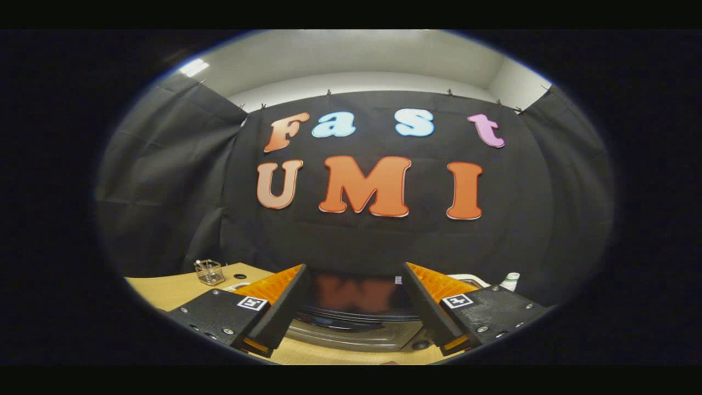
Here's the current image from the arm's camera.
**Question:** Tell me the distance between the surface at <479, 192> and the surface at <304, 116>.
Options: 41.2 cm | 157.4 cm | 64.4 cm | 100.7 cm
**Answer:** 100.7 cm

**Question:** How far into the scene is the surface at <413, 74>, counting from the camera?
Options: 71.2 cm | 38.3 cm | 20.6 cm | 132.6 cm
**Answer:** 132.6 cm

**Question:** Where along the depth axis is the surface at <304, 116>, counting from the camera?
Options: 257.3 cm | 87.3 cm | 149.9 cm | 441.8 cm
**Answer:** 87.3 cm

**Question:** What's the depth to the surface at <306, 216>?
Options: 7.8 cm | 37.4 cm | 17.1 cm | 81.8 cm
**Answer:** 81.8 cm

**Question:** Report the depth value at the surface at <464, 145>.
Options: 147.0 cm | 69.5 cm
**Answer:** 69.5 cm

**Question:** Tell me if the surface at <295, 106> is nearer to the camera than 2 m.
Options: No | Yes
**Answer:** Yes

